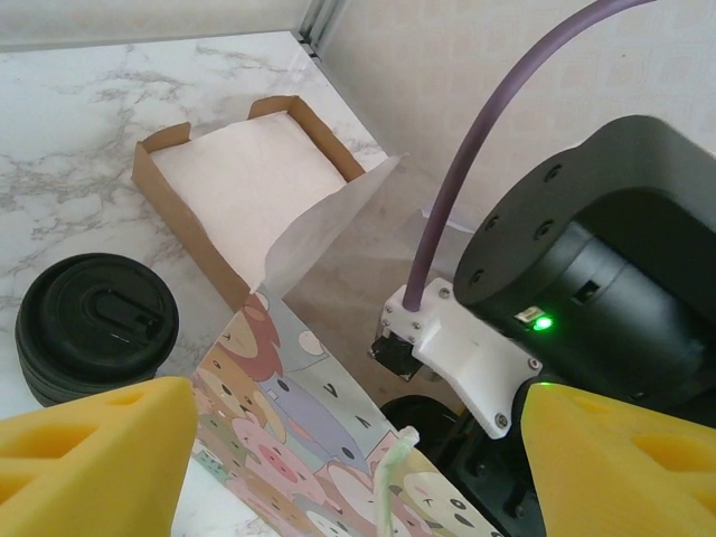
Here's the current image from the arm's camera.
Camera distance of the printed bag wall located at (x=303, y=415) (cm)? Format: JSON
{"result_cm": 17.9}

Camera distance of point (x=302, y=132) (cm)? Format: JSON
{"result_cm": 53.6}

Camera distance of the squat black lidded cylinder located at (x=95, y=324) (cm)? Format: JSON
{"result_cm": 25.7}

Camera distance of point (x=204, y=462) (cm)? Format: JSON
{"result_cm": 33.7}

